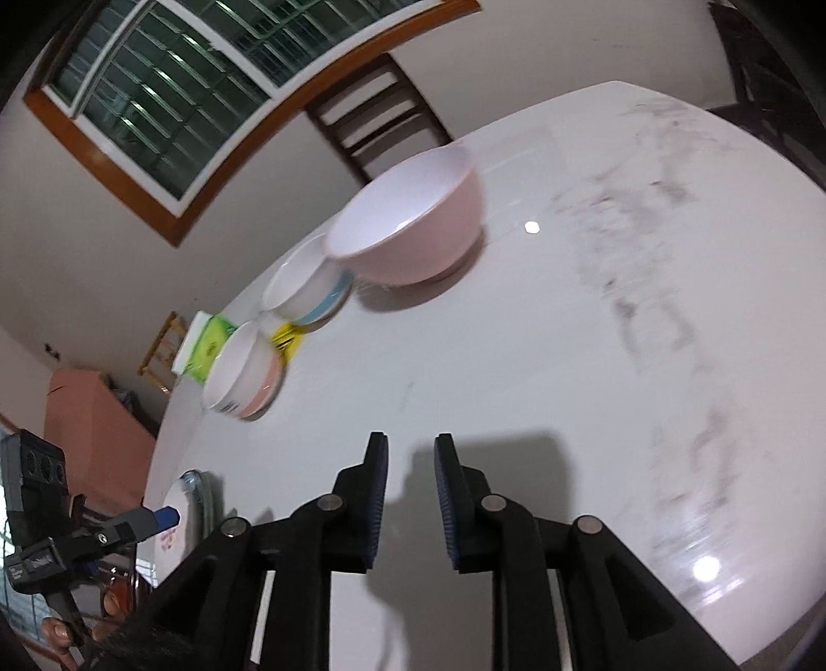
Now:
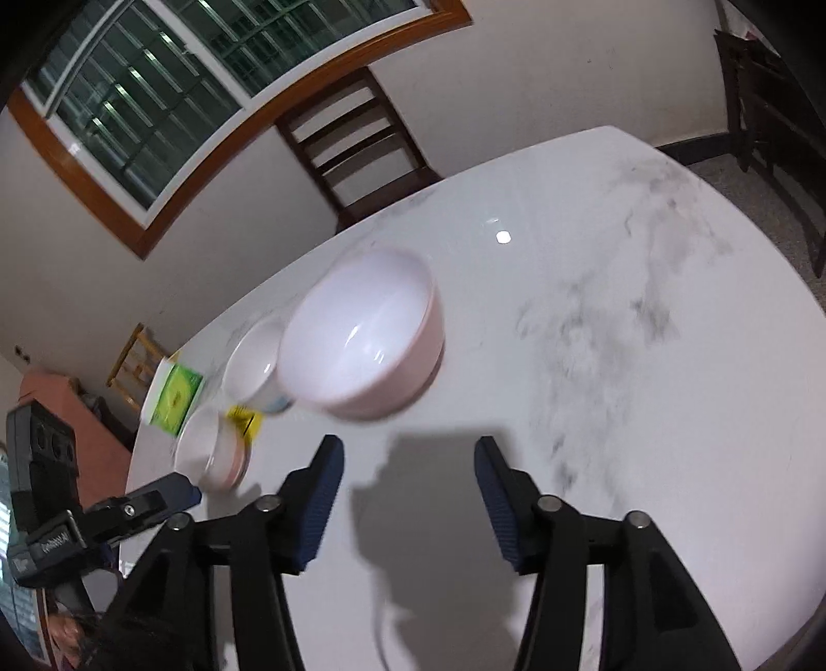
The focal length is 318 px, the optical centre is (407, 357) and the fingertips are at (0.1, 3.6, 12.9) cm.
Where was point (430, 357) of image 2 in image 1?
[471, 229]
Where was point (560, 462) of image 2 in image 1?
[616, 298]
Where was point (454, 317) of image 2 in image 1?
[491, 213]
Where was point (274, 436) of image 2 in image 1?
[314, 347]
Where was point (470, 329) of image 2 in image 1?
[507, 218]
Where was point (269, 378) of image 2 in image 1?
[316, 272]
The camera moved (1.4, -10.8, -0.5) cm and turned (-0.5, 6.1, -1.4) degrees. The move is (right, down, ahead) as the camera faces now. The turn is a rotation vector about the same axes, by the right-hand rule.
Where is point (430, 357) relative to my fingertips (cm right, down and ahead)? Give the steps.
Match in image 1: (471, 229)
Lens distortion: too large to triangulate
Depth by eye ≈ 22.9 cm
Right of the camera = (x - centre x) * depth / focal length = (430 - 407) * 22.9 / 318 = 1.7 cm
Down from the camera = (y - centre y) * depth / focal length = (357 - 357) * 22.9 / 318 = 0.0 cm
Offset = (right, down, depth) - fingertips = (1.7, 0.0, 22.9) - (0.1, 3.6, 12.9) = (1.6, -3.6, 10.0) cm
Between the fingers? no
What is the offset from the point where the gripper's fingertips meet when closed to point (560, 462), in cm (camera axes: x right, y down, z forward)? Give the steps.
Match in image 1: (616, 298)
Lens distortion: too large to triangulate
Depth by eye ≈ 18.9 cm
Right of the camera ≈ 10.4 cm
Down from the camera ≈ 7.1 cm
Offset = (right, down, depth) - fingertips = (10.4, 7.1, 18.9) - (0.1, 3.6, 12.9) = (10.3, 3.5, 6.0) cm
Between the fingers? no
